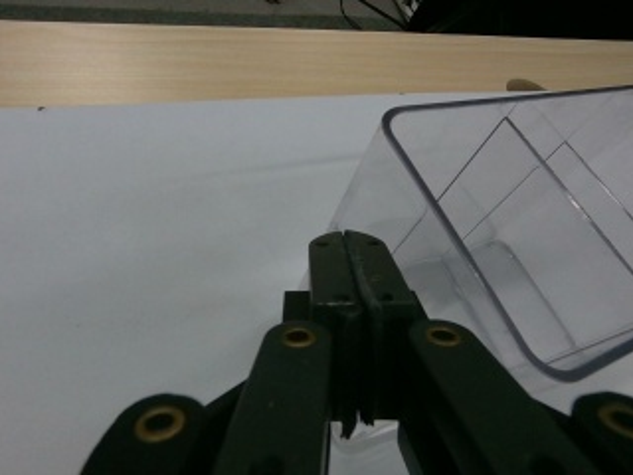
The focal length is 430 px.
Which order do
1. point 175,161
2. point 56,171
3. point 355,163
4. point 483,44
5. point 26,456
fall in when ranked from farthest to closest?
point 483,44
point 355,163
point 175,161
point 56,171
point 26,456

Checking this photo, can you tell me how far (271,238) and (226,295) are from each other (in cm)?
3.5

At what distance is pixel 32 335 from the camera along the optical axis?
0.14m

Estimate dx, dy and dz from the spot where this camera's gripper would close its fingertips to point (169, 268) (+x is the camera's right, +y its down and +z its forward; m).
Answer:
(-0.067, 0.006, 0.057)

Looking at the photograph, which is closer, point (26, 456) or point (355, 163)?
point (26, 456)

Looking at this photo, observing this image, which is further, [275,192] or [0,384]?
[275,192]

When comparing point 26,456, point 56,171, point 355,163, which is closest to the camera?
point 26,456

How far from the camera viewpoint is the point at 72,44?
0.25m

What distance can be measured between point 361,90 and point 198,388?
23.3 centimetres

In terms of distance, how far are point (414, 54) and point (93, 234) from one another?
0.29 metres

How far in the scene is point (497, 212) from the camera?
0.21 metres

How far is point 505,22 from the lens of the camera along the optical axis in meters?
1.22

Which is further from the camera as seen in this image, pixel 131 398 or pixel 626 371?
pixel 626 371

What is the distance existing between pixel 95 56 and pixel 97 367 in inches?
7.70

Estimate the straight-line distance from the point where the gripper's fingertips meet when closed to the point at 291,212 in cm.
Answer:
9.3

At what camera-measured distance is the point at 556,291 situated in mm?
214

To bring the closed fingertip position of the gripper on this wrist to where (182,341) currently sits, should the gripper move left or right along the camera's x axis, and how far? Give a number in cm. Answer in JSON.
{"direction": "left", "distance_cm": 5.7}

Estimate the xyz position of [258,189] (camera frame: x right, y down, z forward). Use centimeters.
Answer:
(-2.8, -2.3, 20.4)

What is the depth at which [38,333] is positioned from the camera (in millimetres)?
143

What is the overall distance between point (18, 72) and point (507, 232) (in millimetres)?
276

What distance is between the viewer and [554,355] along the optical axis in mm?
196

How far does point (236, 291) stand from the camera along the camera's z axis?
17.2 centimetres

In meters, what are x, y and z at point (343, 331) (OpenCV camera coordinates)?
(0.005, 0.016, 0.074)

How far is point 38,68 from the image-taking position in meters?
0.23

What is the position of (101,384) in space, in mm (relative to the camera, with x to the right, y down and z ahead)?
(-71, 49, 140)

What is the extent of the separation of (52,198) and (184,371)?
3.57 inches

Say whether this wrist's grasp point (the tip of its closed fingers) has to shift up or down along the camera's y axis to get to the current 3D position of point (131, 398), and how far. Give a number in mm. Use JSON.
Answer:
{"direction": "down", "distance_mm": 47}
